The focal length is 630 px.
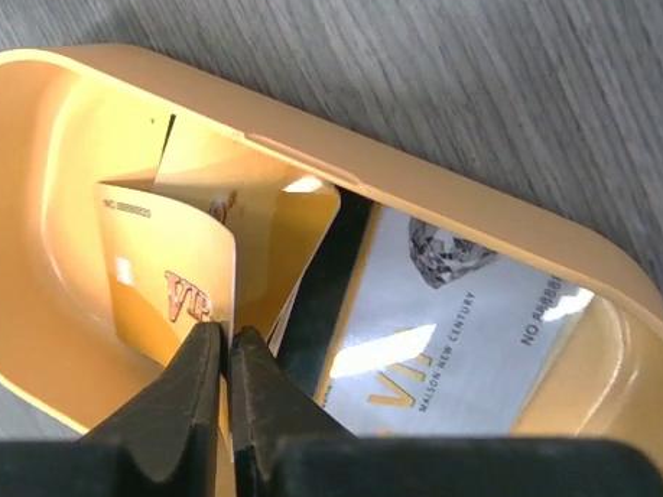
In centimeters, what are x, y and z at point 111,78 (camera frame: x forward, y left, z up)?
(12.8, 4.7, 3.6)

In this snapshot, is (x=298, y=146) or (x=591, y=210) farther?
(x=591, y=210)

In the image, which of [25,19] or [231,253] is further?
[25,19]

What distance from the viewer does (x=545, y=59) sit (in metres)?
0.15

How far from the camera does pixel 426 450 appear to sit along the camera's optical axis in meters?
0.04

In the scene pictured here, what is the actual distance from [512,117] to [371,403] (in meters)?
0.09

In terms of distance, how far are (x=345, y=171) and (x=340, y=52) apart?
0.05 meters

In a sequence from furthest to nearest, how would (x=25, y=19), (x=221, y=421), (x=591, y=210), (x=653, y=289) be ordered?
(x=25, y=19)
(x=591, y=210)
(x=653, y=289)
(x=221, y=421)

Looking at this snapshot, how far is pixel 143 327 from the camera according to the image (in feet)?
0.61

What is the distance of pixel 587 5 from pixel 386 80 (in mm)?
44

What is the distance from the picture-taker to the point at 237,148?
0.523 ft

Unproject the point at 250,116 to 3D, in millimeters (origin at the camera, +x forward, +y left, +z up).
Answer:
(137, 18, 29)

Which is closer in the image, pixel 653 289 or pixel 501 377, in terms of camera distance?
pixel 653 289

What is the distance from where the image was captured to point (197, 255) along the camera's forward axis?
0.16 metres

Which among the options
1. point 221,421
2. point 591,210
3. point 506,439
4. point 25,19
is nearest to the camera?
point 506,439

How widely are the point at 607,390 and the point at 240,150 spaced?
10.8 centimetres

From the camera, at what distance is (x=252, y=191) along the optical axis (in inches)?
6.34

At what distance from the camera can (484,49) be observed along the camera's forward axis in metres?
0.15

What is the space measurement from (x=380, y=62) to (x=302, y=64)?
0.065ft

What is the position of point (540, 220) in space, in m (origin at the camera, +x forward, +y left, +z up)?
(0.141, -0.044, 0.006)

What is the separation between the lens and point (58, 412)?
0.555ft

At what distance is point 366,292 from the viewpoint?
0.551 ft
